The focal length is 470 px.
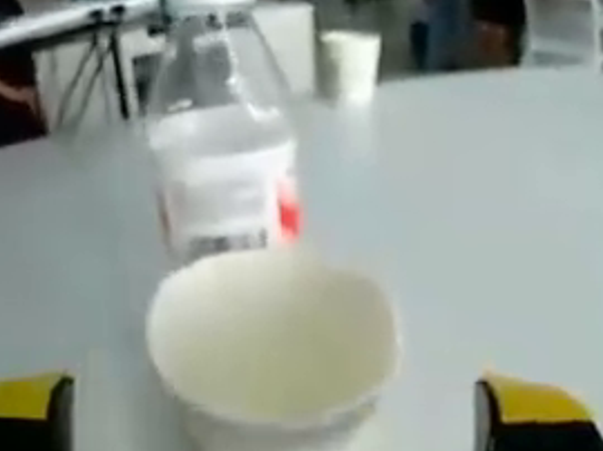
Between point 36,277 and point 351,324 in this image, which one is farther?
point 36,277

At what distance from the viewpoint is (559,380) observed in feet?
0.642

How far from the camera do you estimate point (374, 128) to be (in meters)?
0.497

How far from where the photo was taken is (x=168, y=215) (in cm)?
16.9

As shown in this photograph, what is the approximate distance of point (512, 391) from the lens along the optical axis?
0.098 m

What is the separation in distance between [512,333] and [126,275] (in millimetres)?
226

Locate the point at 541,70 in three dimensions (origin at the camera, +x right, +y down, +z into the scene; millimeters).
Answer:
(453, -277, 768)

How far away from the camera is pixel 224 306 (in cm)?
15.2

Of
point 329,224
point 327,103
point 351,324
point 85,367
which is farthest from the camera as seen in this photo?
point 327,103

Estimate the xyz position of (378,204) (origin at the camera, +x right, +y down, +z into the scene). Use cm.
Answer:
(5.8, -1.5, 35.3)

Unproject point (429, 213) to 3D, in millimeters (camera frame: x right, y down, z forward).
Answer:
(94, -8, 338)

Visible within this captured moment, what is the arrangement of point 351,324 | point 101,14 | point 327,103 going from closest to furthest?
point 351,324, point 101,14, point 327,103

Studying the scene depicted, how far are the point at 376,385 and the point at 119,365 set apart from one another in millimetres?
148

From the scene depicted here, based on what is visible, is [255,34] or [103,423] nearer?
[255,34]

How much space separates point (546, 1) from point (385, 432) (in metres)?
2.661

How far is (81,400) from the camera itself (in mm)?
193

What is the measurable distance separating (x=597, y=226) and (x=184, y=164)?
12.09 inches

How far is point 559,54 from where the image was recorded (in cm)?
219.4

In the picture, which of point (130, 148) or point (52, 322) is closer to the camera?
point (52, 322)

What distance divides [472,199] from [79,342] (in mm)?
293

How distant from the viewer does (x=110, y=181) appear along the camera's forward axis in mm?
398

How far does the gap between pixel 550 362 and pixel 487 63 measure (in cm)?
336.5

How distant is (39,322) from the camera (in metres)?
0.237
